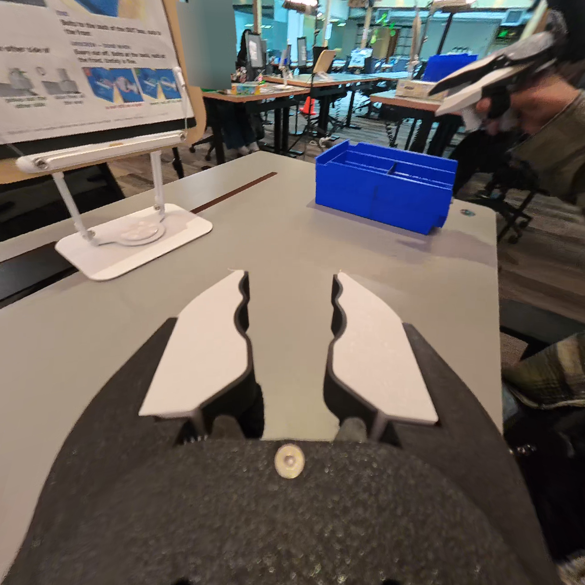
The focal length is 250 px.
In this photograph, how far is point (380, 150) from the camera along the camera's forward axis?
0.64m

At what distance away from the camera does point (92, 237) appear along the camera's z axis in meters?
0.41

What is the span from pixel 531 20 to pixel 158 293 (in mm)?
7255

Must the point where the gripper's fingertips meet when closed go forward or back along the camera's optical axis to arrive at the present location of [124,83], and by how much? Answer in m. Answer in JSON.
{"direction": "forward", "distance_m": 0.181}

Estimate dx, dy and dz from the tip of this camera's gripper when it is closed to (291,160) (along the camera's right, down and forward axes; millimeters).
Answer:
(-4, -439, 691)

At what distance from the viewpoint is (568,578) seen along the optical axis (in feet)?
0.66

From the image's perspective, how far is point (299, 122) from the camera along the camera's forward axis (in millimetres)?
4516

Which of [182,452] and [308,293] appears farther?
[308,293]

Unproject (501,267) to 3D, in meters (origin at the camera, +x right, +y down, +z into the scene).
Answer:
(1.435, -0.171, 1.689)

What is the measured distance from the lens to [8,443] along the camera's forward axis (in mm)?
217

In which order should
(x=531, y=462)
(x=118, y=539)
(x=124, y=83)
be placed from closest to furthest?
(x=118, y=539) → (x=531, y=462) → (x=124, y=83)

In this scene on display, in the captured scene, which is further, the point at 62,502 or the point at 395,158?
the point at 395,158

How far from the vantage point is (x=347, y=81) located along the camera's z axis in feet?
10.54

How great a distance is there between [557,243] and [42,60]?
302.6 centimetres

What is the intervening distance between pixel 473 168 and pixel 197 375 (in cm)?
254.9

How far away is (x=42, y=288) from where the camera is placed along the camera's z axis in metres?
0.36

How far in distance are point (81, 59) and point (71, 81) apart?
29mm

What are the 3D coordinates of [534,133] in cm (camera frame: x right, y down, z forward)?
(36.7, -24.0, 37.2)

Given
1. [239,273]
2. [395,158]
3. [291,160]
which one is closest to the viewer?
[239,273]

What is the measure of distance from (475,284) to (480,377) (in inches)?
7.42

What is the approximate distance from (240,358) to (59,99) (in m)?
0.40

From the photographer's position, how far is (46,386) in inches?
10.01

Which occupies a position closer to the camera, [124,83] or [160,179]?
[124,83]

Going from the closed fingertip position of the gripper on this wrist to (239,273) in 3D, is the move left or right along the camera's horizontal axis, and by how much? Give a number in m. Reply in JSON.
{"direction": "left", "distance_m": 0.025}

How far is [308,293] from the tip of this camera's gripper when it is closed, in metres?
0.23

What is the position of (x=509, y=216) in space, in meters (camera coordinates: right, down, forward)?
(1.717, -0.603, 1.939)

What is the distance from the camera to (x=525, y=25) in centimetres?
429.1
